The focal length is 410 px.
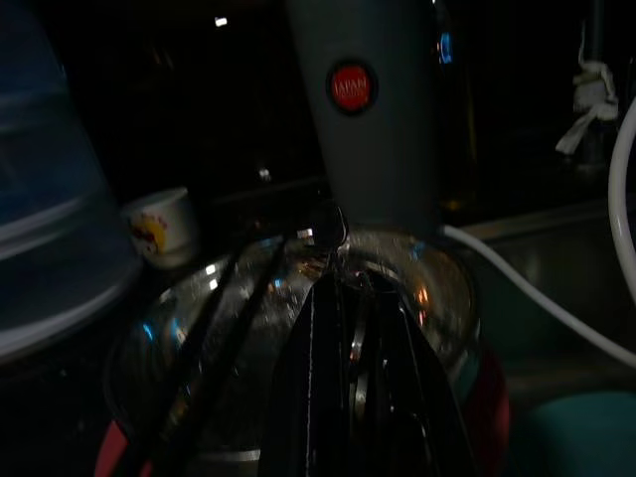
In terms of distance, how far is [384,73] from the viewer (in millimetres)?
327

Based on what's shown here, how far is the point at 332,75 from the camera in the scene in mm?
335

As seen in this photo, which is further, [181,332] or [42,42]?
[42,42]

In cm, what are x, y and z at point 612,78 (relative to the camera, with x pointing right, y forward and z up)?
(29.2, 40.2, 15.6)

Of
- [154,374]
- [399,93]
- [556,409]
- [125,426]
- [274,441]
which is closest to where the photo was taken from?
[274,441]

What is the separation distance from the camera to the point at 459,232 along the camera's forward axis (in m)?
0.411

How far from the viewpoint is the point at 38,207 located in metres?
0.382

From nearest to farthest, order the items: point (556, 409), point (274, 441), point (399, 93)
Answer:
point (274, 441) < point (399, 93) < point (556, 409)

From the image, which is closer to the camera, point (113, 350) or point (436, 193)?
point (113, 350)

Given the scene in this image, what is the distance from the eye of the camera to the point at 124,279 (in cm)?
44.1

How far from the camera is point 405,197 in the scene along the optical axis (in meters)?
0.374

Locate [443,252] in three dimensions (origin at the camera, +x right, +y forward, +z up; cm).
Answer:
(5.5, 18.0, -0.8)

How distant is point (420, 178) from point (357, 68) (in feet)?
0.374

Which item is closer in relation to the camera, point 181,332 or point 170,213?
point 181,332

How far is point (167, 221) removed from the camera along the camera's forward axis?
1.517 feet

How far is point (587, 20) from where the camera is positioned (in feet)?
1.312

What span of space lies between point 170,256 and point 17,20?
0.271 metres

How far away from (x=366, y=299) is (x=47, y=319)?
40.1cm

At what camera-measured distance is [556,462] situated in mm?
367

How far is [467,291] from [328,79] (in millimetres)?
244

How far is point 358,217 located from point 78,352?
0.937ft

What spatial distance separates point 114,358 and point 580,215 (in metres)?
0.433

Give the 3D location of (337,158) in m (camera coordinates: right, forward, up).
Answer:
(0.017, 0.373, 0.070)
